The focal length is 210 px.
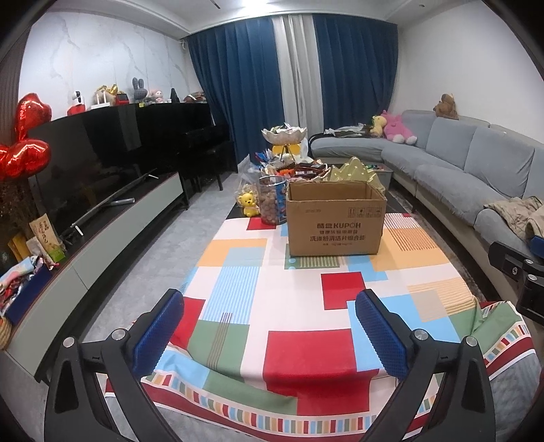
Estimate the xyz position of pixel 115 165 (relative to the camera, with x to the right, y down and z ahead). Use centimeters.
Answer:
(-124.5, -53.5, 129.3)

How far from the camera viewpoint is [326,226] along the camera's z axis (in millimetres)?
468

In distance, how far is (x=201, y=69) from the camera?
224.0 centimetres

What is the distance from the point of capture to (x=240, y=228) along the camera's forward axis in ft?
2.265

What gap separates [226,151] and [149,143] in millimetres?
1049

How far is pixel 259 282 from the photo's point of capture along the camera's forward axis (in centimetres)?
46.9

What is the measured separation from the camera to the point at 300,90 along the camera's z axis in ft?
7.611

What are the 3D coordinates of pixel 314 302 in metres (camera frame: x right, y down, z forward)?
(0.091, 0.144, 0.402)

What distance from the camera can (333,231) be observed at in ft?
1.549

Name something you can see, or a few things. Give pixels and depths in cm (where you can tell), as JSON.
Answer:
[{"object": "television", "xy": [85, 170]}, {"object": "tablecloth", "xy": [272, 306], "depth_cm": 40.5}, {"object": "cardboard box", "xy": [336, 218], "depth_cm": 45.4}]

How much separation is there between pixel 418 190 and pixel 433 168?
0.247 metres

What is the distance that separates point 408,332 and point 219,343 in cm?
35.3

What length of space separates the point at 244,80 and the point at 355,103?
5.074 feet

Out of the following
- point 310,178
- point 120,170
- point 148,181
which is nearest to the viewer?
point 310,178

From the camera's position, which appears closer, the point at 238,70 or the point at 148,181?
the point at 148,181

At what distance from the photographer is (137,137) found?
1.494 meters

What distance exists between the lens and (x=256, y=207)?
74.9 cm

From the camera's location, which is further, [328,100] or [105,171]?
[328,100]
